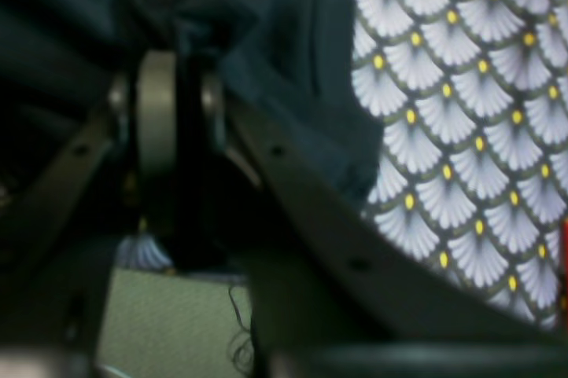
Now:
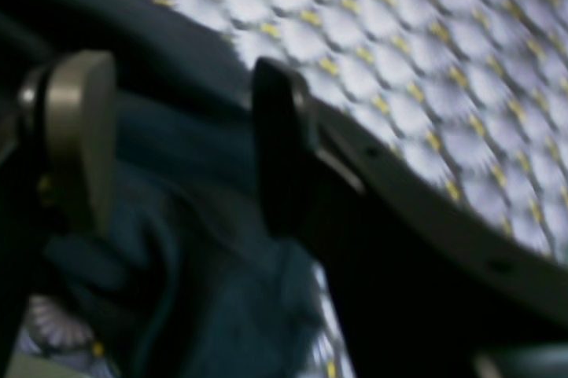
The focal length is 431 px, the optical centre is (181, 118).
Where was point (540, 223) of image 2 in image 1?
out of view
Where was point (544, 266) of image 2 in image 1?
on the gripper
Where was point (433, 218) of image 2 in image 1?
on the gripper
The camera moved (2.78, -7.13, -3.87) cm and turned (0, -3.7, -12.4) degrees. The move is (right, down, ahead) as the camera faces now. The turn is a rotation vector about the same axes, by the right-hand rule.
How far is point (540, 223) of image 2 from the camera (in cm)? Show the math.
Match in image 1: out of view, so can't triangulate
Depth ≈ 25.8 cm
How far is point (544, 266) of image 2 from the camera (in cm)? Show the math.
Match in image 1: it moves with the camera, so can't triangulate
Depth ≈ 5.3 cm
